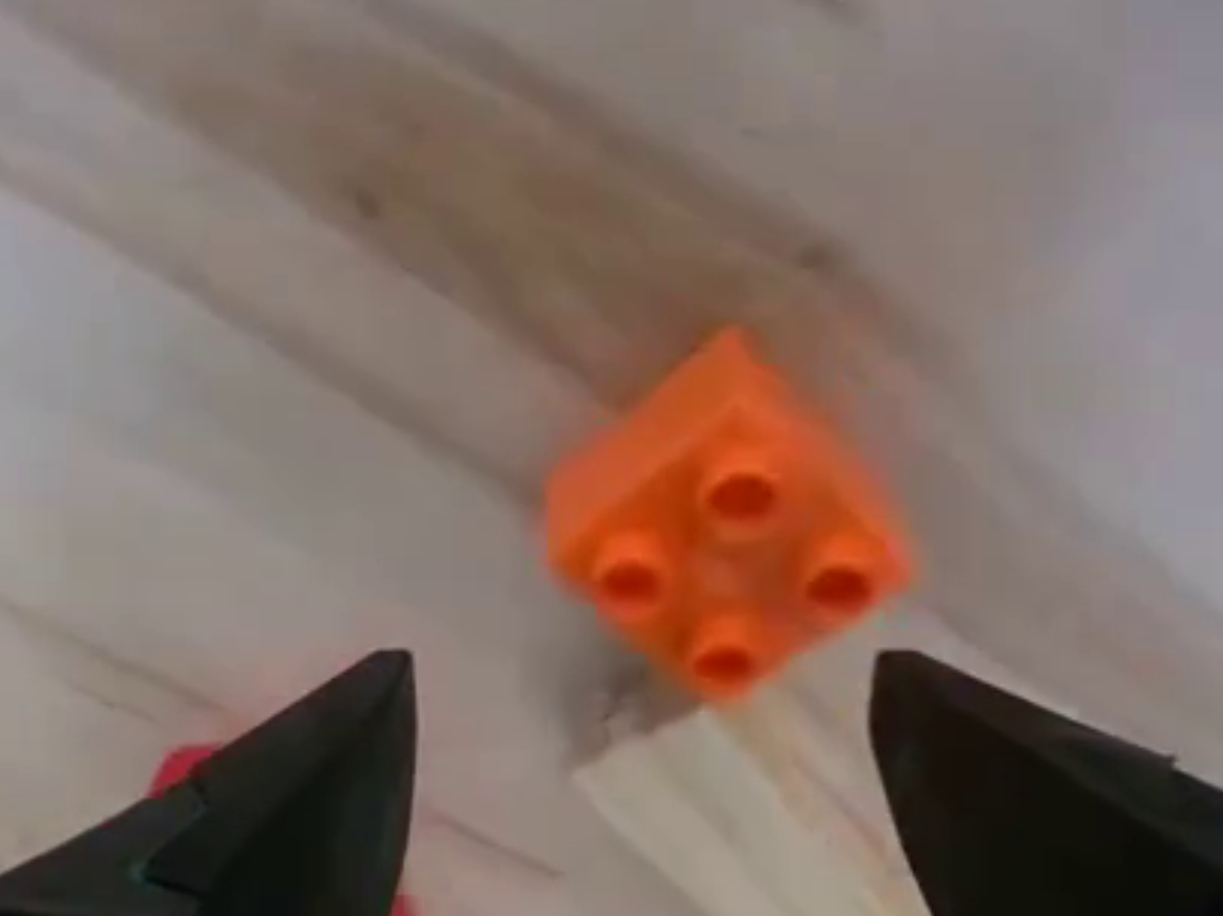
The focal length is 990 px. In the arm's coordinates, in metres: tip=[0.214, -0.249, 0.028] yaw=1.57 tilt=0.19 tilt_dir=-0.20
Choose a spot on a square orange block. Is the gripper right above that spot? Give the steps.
Square orange block: pixel (724, 546)
Going straight down, the gripper lands at: (660, 654)
Gap right in the image ~ 0.006 m
Gap up in the image ~ 0.015 m
Image right, in the arm's axes = (cos(yaw), sin(yaw)) = (cos(1.57), sin(1.57)) = (0.001, 1.000)
Image up, in the arm's axes = (-sin(yaw), cos(yaw)) = (-1.000, 0.001)
Move = gap right * image right + gap up * image up = 0.006 * (0.001, 1.000) + 0.015 * (-1.000, 0.001) = (-0.015, 0.006) m
Goal = tip + move = (0.214, -0.249) + (-0.015, 0.006) = (0.199, -0.243) m
Distance to move = sqrt((-0.015)**2 + 0.006**2) = 0.016 m
Lined up (within 0.02 m)? 0.016 < 0.02, so yes
